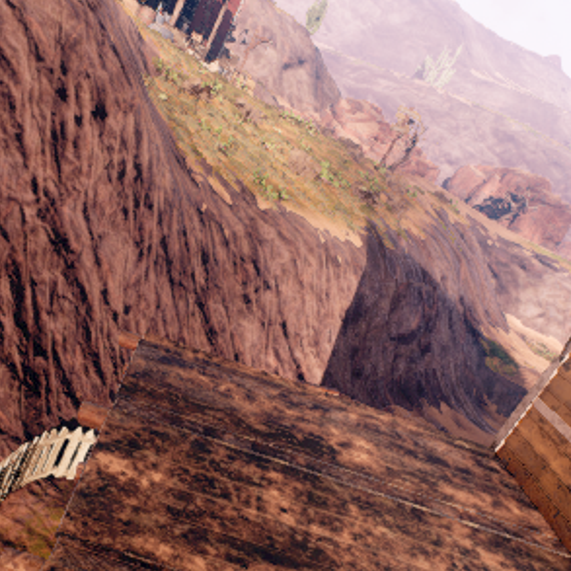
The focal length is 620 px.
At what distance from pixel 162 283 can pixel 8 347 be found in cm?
396

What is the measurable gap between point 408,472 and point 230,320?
941 centimetres

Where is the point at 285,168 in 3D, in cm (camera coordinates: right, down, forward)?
(-14, -368, 2093)

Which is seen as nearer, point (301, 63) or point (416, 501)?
point (416, 501)

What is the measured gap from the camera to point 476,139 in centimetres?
8168

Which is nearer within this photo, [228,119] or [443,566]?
[443,566]

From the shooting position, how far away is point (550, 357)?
123ft

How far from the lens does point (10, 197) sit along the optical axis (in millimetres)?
10774

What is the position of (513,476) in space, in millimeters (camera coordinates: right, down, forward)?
(2483, 2163, 7218)

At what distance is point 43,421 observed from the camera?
10352mm

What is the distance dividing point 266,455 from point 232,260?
10.4 meters

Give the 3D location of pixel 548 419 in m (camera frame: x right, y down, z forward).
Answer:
(2.80, 1.51, 7.19)

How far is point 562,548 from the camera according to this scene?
599cm

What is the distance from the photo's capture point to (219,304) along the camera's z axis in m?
15.0

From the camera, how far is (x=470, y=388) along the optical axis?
91.2ft

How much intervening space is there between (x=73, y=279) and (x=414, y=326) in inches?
580

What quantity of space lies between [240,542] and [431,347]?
2162 centimetres

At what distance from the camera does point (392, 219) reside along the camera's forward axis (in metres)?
24.7

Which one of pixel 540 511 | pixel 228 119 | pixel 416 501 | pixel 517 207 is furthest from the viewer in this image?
pixel 517 207

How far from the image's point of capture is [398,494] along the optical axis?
575 cm

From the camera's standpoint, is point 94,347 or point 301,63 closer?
point 94,347

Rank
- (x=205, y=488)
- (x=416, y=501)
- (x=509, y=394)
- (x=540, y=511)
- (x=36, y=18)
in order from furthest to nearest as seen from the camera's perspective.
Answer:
1. (x=509, y=394)
2. (x=36, y=18)
3. (x=540, y=511)
4. (x=416, y=501)
5. (x=205, y=488)

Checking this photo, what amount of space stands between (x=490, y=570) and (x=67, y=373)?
8310 millimetres
